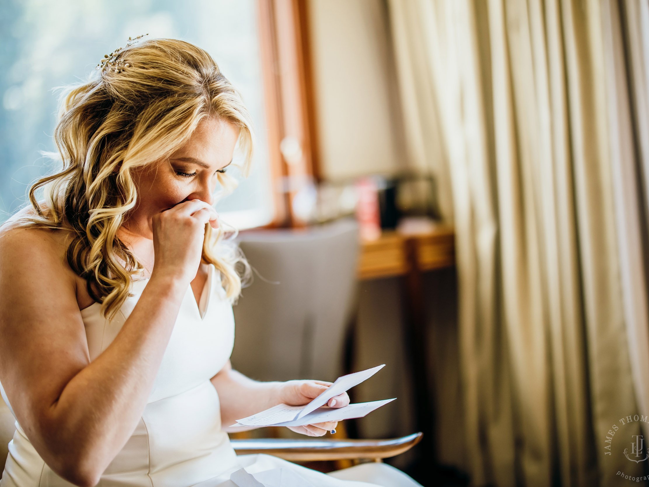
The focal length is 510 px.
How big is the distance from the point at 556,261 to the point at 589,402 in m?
0.41

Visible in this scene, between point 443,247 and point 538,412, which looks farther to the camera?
point 443,247

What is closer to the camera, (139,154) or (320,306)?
(139,154)

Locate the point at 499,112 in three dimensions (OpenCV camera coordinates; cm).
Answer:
(55, -41, 160)

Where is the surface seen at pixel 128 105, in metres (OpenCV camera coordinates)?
(-0.27, -0.19, 0.70)

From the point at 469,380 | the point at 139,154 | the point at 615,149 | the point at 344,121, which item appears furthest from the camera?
the point at 344,121

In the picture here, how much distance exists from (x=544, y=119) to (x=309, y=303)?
841 mm

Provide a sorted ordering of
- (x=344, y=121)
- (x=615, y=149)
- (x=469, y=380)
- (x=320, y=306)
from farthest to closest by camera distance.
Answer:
(x=344, y=121) > (x=469, y=380) > (x=320, y=306) > (x=615, y=149)

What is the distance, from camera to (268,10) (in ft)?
6.97

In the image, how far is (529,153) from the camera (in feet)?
5.11

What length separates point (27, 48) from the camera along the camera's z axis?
61.0 inches

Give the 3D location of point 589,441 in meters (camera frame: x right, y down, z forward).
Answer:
(0.75, 0.56, 1.45)

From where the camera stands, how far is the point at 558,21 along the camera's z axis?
1.33 meters

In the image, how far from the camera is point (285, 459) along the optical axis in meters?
0.96

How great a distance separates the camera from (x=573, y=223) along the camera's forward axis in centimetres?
142

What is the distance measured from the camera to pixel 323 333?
1.59 metres

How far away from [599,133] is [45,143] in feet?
5.19

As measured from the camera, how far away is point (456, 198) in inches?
72.3

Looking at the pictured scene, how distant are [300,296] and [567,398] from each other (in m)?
0.83

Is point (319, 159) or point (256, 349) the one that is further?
point (319, 159)

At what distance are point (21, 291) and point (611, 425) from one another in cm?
141

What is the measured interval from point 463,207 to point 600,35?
71 centimetres

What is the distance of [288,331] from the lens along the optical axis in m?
1.46
